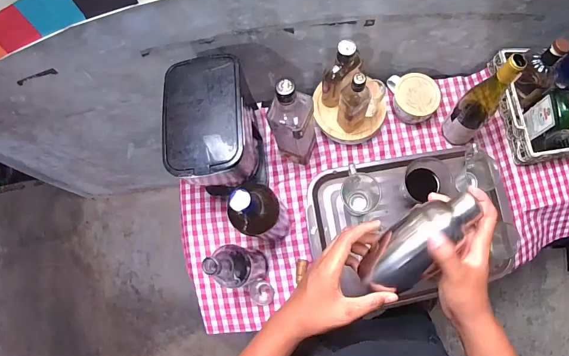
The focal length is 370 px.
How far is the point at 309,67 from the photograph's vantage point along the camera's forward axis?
29.47 inches

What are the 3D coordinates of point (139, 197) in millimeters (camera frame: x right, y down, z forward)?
(-667, 91, 1576)

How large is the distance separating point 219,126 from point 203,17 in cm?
18.6

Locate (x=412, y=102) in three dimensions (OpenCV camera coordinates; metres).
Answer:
(0.265, -0.160, 0.725)

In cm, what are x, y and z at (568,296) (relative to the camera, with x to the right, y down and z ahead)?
(123.0, 57.1, 121.9)

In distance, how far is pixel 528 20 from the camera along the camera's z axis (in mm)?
584

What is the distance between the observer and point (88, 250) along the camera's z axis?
1602mm

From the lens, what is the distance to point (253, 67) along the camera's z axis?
2.340ft

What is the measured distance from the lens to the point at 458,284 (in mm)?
338

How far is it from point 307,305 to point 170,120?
1.191 ft

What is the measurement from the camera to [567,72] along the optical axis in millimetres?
598

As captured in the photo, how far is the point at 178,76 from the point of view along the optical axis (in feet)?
1.941

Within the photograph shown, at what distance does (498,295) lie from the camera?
49.46 inches

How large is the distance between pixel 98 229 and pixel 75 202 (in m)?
0.197

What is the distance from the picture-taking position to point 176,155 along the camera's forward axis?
0.560 meters
